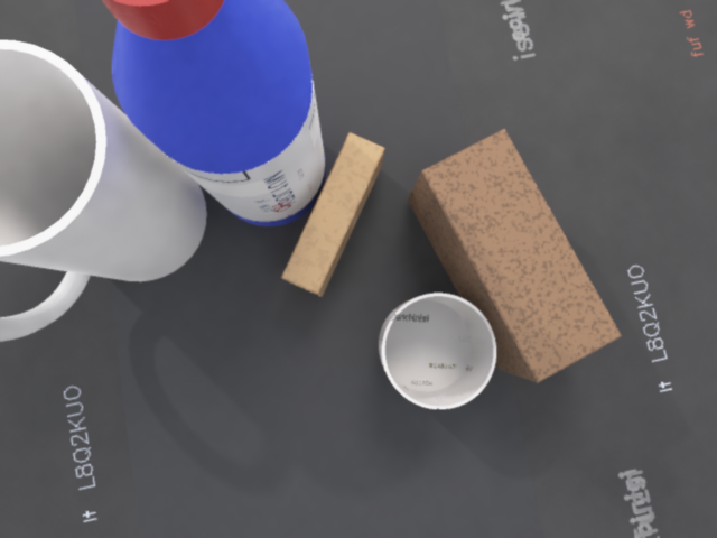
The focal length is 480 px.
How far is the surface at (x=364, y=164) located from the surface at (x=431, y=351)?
0.104 meters
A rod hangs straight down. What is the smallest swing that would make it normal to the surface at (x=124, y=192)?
90°
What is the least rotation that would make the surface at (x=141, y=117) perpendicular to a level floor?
29°
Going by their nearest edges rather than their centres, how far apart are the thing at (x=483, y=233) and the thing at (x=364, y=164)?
0.021 meters
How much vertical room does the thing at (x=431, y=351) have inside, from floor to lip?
0.038 meters
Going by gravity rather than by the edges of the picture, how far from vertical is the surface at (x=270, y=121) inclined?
29°
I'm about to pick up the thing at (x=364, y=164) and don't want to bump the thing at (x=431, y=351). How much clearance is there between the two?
0.036 meters
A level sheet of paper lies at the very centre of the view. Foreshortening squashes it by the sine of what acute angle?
84°
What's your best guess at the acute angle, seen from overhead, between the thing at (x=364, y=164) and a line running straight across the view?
66°
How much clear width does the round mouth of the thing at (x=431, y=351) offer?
0.050 meters
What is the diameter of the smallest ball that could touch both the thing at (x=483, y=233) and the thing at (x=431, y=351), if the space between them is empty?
0.003 meters
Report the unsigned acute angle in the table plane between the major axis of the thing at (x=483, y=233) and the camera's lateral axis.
62°
